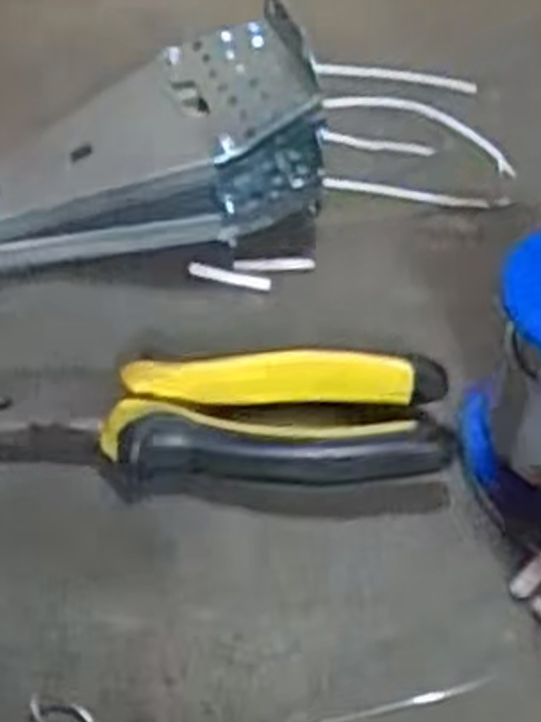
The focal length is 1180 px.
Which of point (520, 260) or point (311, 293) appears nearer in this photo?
point (520, 260)

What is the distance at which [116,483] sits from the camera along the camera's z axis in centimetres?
35.3

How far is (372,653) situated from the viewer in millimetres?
317

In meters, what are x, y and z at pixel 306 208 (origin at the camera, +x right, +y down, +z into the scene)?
(0.013, -0.056, 0.439)

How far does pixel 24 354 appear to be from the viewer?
0.389 metres

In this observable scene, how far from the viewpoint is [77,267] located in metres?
0.423

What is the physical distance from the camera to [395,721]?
304mm

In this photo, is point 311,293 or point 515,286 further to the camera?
point 311,293

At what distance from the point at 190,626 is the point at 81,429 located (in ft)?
0.237

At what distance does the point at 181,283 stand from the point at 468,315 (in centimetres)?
10.4

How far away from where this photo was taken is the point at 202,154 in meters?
0.397

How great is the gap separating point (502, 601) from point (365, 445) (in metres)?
0.058

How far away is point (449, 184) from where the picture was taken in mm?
470

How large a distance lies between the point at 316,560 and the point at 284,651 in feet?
0.105

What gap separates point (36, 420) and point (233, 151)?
0.376 ft

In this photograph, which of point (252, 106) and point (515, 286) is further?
point (252, 106)

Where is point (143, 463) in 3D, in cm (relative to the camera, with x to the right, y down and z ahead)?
(-3.8, 3.1, 35.0)

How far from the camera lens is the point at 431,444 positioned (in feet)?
1.144

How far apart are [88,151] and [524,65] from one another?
22.0 centimetres

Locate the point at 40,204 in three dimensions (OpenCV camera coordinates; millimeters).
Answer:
(-81, -55, 411)

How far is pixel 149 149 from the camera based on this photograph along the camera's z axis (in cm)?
41.0
